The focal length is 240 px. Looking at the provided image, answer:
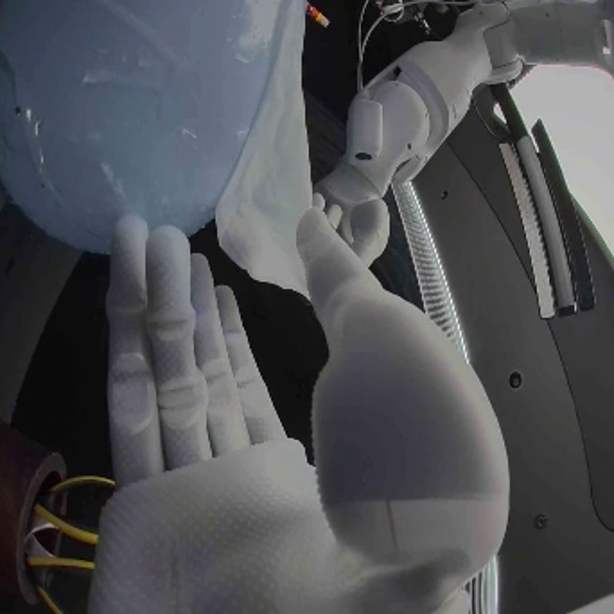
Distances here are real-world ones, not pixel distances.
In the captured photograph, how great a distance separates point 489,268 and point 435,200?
2.424 ft

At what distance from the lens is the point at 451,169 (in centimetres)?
178.1

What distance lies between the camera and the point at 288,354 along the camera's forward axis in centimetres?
79.7

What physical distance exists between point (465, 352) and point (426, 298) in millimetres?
466

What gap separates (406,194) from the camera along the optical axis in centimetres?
215.0

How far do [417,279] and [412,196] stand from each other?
711 millimetres

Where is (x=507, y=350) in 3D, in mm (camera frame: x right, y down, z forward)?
(1179, 180, 1136)

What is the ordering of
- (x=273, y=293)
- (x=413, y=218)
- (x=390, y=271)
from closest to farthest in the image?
1. (x=273, y=293)
2. (x=390, y=271)
3. (x=413, y=218)

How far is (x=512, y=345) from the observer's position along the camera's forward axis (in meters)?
1.115

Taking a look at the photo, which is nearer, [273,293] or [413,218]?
[273,293]

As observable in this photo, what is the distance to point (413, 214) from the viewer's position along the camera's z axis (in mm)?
2022

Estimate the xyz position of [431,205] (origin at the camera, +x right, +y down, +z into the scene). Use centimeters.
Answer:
(107.0, -71.3, 188.5)

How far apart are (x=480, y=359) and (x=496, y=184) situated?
1049 mm

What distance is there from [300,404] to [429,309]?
1.286 m

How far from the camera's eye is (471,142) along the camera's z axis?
164.9cm

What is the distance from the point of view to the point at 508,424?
3.314 ft

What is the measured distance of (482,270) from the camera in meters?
1.394

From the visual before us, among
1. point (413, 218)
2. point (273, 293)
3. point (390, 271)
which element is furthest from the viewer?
point (413, 218)

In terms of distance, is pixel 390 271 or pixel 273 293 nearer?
pixel 273 293

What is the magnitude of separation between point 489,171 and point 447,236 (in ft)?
1.798

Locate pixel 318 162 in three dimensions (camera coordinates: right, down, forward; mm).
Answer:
(77, -733, 1446)

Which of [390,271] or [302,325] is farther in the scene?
[390,271]

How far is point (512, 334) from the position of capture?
112.8 centimetres
